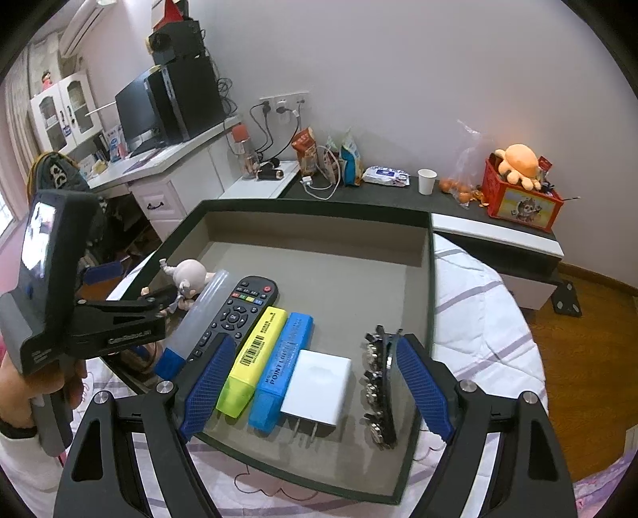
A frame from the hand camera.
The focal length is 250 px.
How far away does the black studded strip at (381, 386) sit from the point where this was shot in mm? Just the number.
158
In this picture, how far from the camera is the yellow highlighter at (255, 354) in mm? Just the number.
185
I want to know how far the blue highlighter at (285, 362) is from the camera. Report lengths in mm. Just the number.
179
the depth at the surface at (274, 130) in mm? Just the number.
1017
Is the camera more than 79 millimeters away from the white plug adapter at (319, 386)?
Yes
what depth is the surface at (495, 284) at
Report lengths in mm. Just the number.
211
